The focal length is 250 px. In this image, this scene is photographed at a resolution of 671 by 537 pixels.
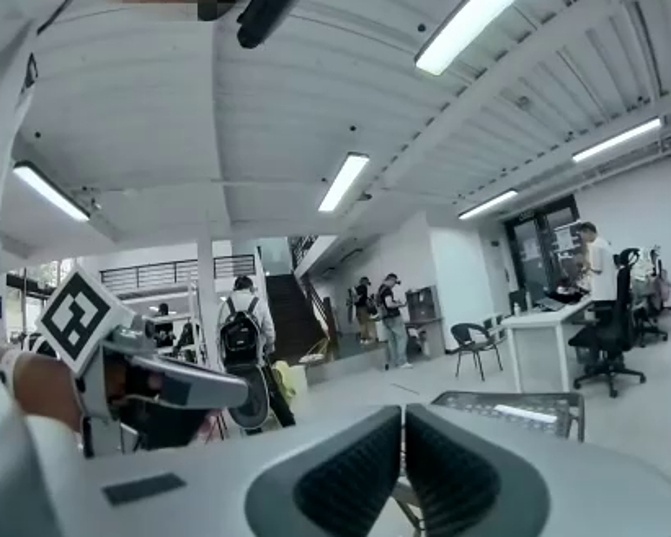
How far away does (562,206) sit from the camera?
352.9cm

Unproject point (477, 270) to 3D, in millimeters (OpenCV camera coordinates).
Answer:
(2804, 9, 4357)

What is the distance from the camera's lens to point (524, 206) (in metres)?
3.990

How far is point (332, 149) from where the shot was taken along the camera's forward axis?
2.672 meters

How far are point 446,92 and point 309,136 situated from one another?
4.562 feet

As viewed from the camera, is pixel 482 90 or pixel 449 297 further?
pixel 449 297

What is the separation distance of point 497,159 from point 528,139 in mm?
546

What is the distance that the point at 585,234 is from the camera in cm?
173.8

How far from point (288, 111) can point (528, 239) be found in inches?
203.78

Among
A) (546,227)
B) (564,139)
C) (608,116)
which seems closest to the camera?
(608,116)

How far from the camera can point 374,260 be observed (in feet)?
18.916

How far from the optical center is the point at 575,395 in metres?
0.549

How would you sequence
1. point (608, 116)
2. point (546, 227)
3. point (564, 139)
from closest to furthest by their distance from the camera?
1. point (608, 116)
2. point (564, 139)
3. point (546, 227)

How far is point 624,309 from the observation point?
108.0 cm

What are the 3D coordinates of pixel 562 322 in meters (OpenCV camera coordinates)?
(1.738, 0.417, 1.366)

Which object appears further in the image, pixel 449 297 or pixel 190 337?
pixel 449 297

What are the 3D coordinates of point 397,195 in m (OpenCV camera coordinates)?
(0.931, -1.162, 3.693)

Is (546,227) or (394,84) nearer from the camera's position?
(394,84)

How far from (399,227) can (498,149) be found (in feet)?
8.453

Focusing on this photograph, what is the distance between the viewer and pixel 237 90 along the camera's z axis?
69.50 inches

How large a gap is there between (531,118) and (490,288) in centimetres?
329.8

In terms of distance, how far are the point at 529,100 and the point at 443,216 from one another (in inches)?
108.53

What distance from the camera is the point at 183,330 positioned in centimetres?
315.0
